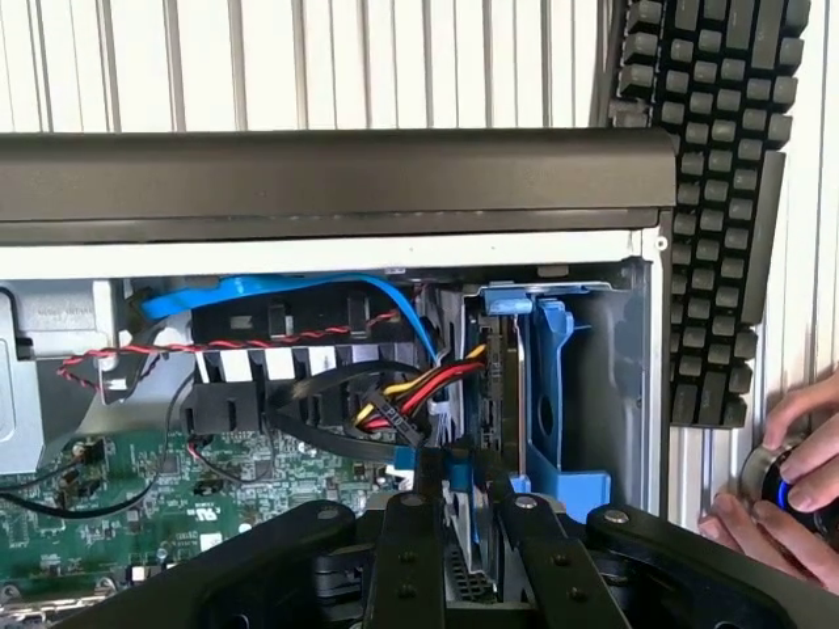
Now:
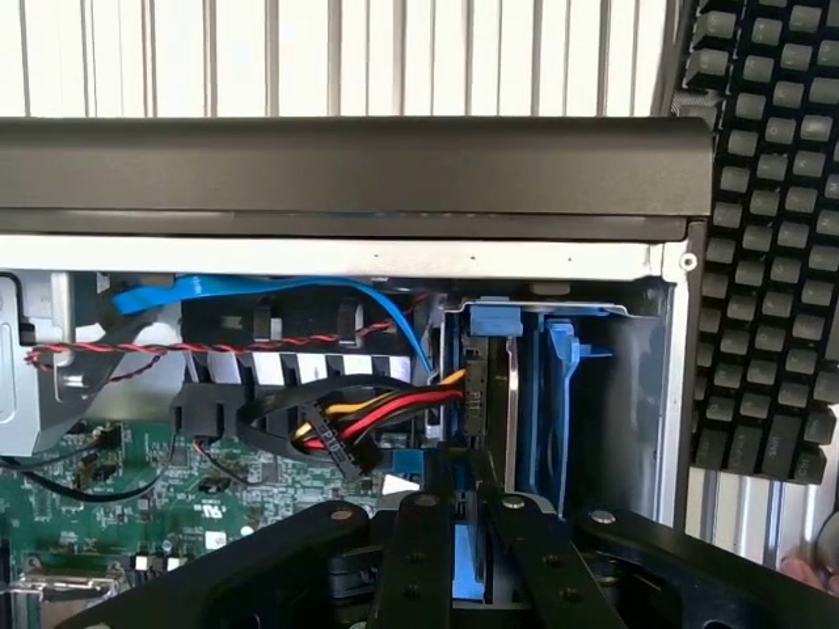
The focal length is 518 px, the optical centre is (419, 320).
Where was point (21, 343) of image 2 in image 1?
[19, 358]
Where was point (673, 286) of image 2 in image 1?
[649, 263]
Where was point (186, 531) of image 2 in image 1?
[180, 537]
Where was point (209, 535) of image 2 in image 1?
[204, 538]
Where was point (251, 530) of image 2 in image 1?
[248, 526]
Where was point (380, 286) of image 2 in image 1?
[395, 278]
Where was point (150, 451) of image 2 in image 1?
[136, 461]
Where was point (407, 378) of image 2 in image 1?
[410, 361]
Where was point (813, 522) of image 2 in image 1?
[737, 459]
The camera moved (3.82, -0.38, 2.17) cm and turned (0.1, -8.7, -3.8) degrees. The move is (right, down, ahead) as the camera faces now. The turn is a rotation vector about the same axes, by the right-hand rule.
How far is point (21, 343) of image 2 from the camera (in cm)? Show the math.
Same point in image 1: (19, 358)
Lens distortion: small
With the camera's turn undone = (19, 358) rotated by (-0.1, 8.7, 3.8) degrees = (131, 334)
Parallax in x = 131 - 21 = 110 px
Pixels from centre = 131 - 419 = -288 px
Depth = (focal length * move right - pixels from centre * move ahead) / parallax = (518 * 3.82 - (-288) * 2.17) / 110 = (1978.76 - (-624.96)) / 110 = 2603.72 / 110 = 23.7 cm
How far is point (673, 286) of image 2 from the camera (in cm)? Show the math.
Same point in image 1: (649, 263)
Lens distortion: small
With the camera's turn undone = (649, 263) rotated by (-0.1, 8.7, 3.8) degrees = (754, 279)
Parallax in x = 754 - 673 = 81 px
Pixels from centre = 754 - 419 = 335 px
Depth = (focal length * move right - pixels from centre * move ahead) / parallax = (518 * 3.82 - 335 * 2.17) / 81 = (1978.76 - 726.95) / 81 = 1251.81 / 81 = 15.5 cm
